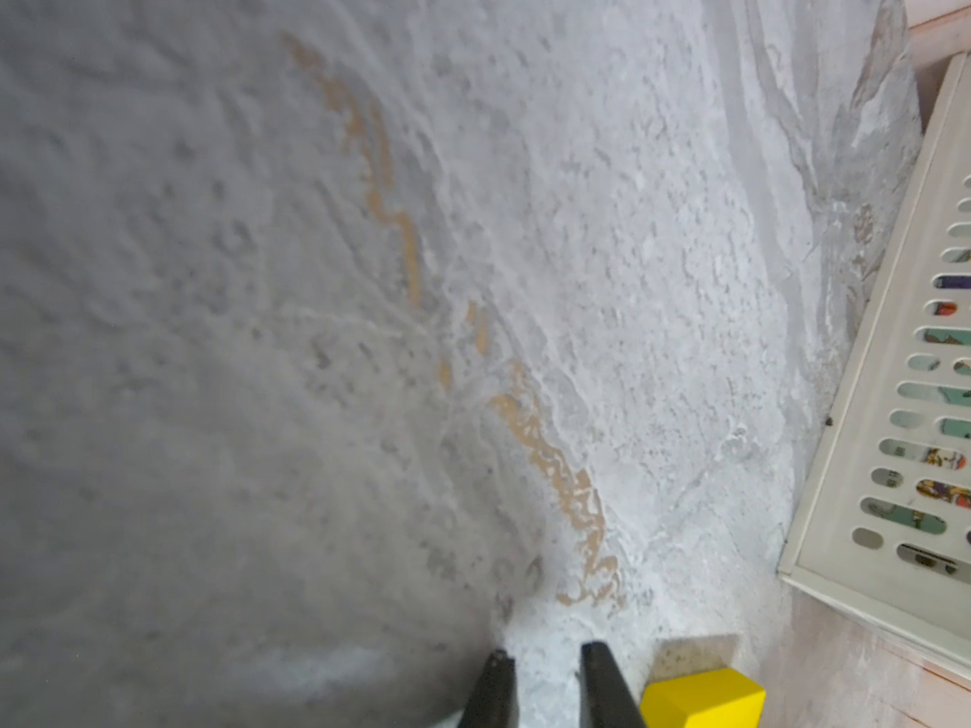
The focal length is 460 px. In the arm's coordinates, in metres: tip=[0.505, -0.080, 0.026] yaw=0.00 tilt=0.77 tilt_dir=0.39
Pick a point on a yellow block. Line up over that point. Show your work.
Yellow block: at (699, 711)
Where the gripper would land: (522, 640)
Offset right in the picture ≈ 0.053 m
Offset up in the picture ≈ -0.041 m
Picture right, in the arm's axes = (cos(yaw), sin(yaw)) = (cos(0.00), sin(0.00)) = (1.000, 0.000)
Picture up, in the arm's axes = (-sin(yaw), cos(yaw)) = (0.000, 1.000)
Move = offset right × picture right + offset up × picture up = 0.053 × (1.000, 0.000) + (-0.041) × (0.000, 1.000) = (0.053, -0.041) m
Target = tip + move = (0.505, -0.080) + (0.053, -0.041) = (0.558, -0.121) m
Length of the move = √(0.053² + (-0.041)²) = 0.067 m
Lined up before the move (within 0.02 m)? 0.067 ≥ 0.02, so no
